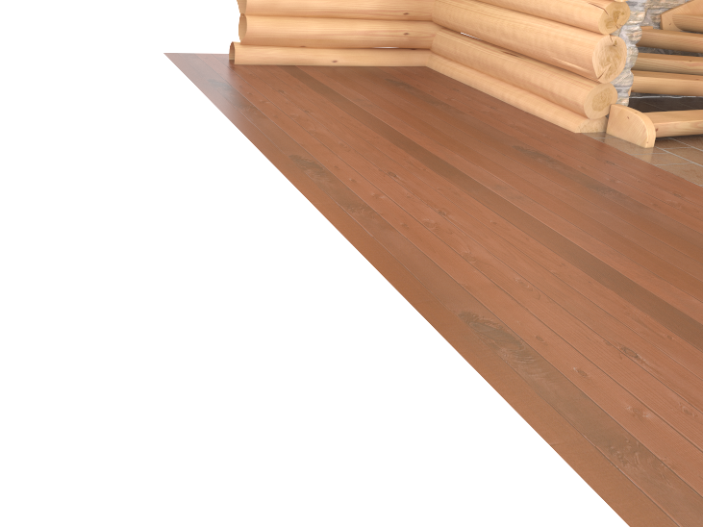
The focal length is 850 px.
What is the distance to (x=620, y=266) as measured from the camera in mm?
4754

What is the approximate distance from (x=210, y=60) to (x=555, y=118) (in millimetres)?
3949

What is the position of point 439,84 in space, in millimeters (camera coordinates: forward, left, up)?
(9222, -966, 1957)

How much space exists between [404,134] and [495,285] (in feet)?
9.79

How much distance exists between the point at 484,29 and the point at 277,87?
2318 mm

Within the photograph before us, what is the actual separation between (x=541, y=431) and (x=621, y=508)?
0.47 m

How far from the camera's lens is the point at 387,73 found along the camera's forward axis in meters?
9.55

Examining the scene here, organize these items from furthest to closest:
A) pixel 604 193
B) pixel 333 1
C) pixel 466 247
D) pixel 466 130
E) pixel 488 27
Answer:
pixel 333 1 → pixel 488 27 → pixel 466 130 → pixel 604 193 → pixel 466 247

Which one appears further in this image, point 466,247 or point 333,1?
point 333,1

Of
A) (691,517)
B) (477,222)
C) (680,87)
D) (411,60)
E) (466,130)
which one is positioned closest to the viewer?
(691,517)

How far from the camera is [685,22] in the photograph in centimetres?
901

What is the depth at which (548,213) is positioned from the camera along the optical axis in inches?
217

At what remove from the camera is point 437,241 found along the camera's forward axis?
4922 millimetres

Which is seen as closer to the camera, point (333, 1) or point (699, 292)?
point (699, 292)

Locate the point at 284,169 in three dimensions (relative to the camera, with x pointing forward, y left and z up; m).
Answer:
(5.99, 0.47, 0.66)

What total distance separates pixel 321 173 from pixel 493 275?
1.87 m

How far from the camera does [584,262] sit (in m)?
4.79

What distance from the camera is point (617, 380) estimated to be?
359 centimetres

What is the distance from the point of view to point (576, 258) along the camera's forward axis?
15.8 feet

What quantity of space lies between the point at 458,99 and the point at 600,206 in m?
3.16

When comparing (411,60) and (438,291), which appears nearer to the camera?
(438,291)

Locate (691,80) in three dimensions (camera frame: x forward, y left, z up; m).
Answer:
(7.99, -3.27, 1.76)

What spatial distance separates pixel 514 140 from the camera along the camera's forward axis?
7190 mm
